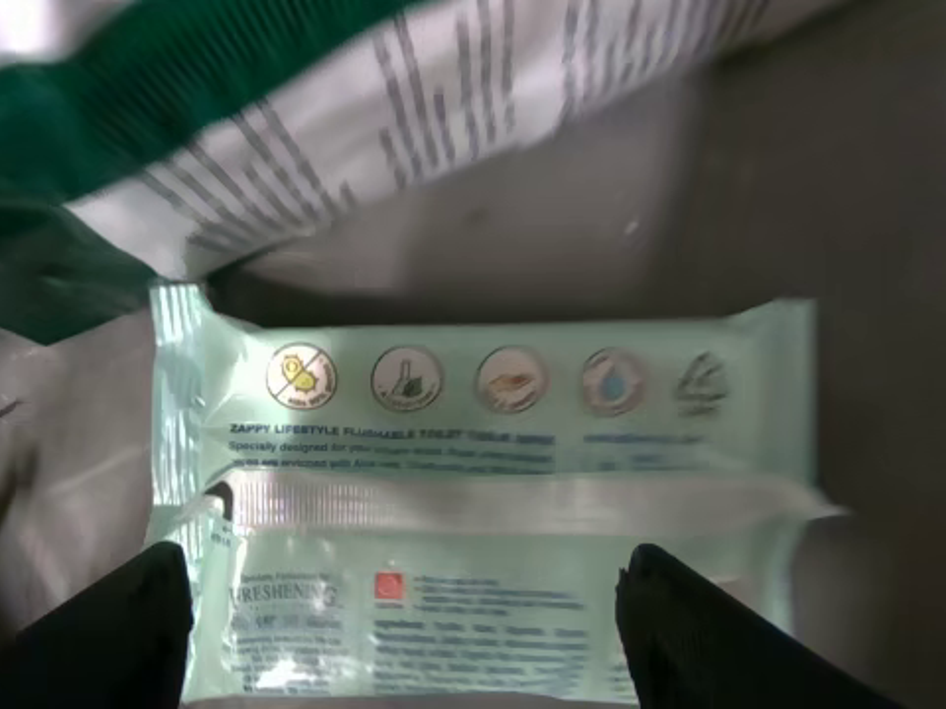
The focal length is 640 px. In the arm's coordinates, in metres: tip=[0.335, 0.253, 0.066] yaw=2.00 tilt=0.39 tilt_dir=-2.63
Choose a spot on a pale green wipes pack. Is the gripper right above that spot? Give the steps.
Pale green wipes pack: at (387, 587)
Spot straight below the gripper: (399, 514)
Gap right in the picture ≈ -0.003 m
Gap up in the picture ≈ -0.015 m
Picture right, in the arm's axes = (cos(yaw), sin(yaw)) = (cos(2.00), sin(2.00)) = (-0.416, 0.909)
Picture up, in the arm's axes = (-sin(yaw), cos(yaw)) = (-0.909, -0.416)
Move = gap right × picture right + gap up × picture up = -0.003 × (-0.416, 0.909) + (-0.015) × (-0.909, -0.416) = (0.015, 0.004) m
Target = tip + move = (0.335, 0.253) + (0.015, 0.004) = (0.350, 0.257) m
Length of the move = √(0.015² + 0.004²) = 0.016 m
Lined up (within 0.02 m)? 0.016 < 0.02, so yes
